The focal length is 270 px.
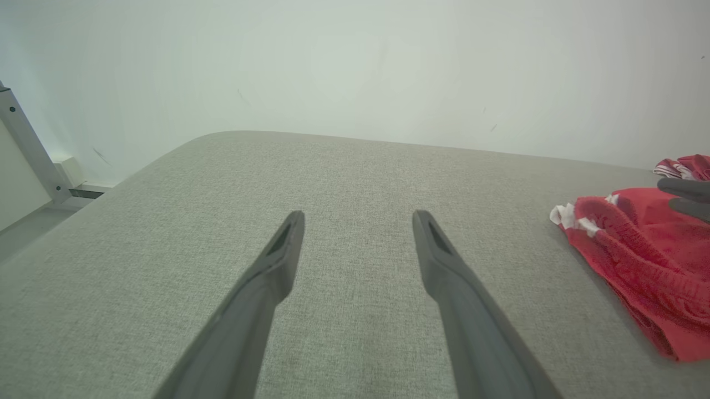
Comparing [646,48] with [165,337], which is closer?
[165,337]

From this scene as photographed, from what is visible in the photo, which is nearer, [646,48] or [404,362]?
[404,362]

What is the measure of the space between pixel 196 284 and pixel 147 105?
0.688m

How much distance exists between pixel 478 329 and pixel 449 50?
627mm

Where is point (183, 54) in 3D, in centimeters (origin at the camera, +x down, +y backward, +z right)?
(-35.6, -59.2, -39.1)

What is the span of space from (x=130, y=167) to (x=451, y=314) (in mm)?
984

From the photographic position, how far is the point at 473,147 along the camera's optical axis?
649mm

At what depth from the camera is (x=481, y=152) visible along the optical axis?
45.7cm

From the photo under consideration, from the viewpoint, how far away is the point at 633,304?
0.636ft

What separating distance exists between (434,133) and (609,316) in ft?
1.700

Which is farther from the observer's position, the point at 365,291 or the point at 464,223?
the point at 464,223

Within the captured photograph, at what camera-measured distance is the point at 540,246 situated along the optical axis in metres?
0.253

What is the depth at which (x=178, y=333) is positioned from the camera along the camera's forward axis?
18.0cm

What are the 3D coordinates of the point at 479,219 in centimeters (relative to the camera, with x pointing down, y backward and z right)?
(1.0, -27.9, 13.0)

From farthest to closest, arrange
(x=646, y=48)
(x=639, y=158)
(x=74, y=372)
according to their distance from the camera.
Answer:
(x=639, y=158) > (x=646, y=48) > (x=74, y=372)

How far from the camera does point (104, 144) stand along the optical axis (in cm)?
72.9

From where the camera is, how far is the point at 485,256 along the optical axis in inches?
9.49

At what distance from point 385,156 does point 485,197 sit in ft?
0.514

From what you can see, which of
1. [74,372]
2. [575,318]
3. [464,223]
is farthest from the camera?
[464,223]

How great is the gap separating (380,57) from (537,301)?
0.545m

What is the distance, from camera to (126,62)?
0.607 metres

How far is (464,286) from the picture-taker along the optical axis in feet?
0.246

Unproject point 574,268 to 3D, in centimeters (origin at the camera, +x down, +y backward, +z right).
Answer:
(5.2, -23.4, 19.8)
